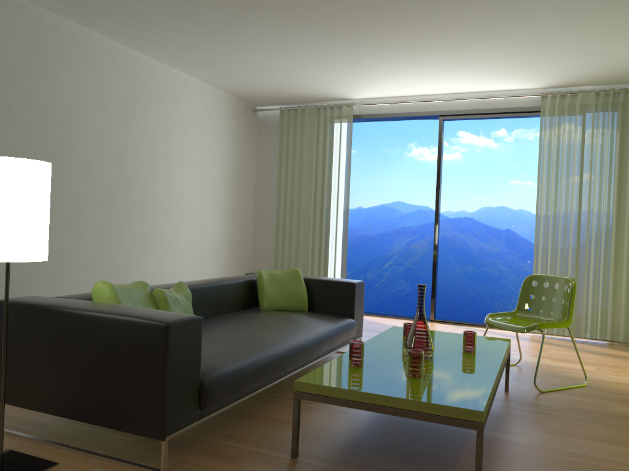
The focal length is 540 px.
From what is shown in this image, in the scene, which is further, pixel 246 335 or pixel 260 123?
pixel 260 123

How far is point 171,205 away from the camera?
5699 mm

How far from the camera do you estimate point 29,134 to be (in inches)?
162

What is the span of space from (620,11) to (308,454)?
360cm

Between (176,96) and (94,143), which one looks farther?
(176,96)

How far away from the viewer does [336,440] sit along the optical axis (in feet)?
8.68

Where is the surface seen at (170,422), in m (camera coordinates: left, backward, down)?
(0.59, -2.22, 0.76)

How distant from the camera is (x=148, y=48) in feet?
16.5

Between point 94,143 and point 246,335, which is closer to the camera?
point 246,335

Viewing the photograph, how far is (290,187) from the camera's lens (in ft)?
22.9

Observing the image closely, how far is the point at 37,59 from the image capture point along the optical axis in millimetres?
4155

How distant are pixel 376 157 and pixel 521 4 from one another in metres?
8.84

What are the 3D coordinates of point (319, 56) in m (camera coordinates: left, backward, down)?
(-0.05, -5.06, -1.66)

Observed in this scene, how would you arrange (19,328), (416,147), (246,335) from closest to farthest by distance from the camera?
(19,328) < (246,335) < (416,147)

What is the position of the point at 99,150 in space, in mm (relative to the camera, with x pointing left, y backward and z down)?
(1880, -4769, -745)

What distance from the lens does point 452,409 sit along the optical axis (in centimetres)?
214

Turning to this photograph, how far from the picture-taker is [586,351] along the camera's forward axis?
16.7ft

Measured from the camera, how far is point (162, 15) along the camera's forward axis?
13.8 feet

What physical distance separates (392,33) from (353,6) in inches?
23.8

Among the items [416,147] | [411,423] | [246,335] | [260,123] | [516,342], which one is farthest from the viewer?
[416,147]

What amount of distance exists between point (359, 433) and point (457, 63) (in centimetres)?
367

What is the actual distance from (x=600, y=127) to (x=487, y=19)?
231 cm

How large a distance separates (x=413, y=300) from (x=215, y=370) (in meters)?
10.4
